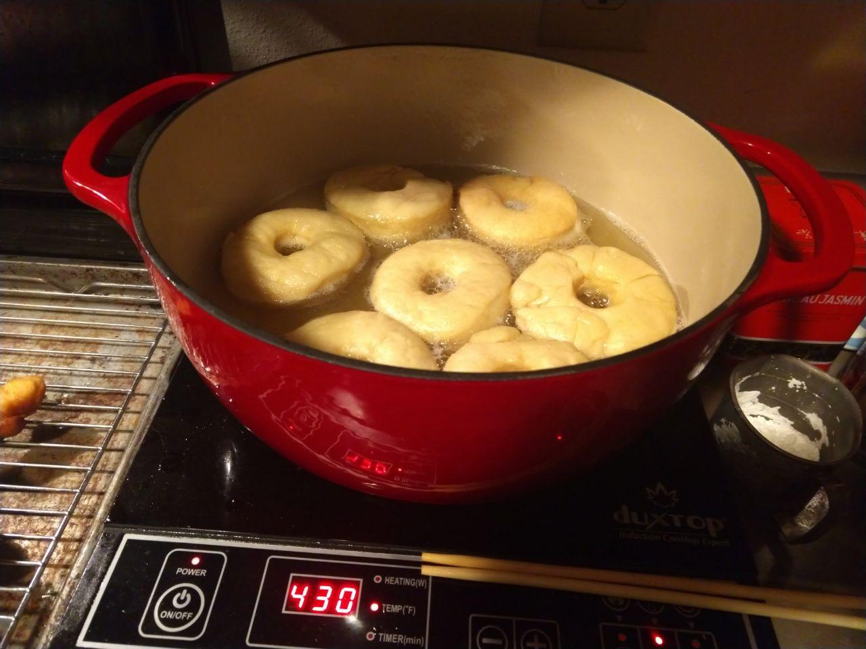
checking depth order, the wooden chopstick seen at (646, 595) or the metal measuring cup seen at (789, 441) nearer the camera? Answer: wooden chopstick
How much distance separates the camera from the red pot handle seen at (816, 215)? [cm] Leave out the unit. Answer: 35.7
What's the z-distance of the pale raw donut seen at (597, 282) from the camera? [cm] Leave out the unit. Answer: 43.2
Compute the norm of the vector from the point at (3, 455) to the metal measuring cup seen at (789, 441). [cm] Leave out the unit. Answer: 38.8
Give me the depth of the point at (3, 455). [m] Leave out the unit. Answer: 0.384
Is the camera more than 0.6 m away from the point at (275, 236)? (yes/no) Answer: No
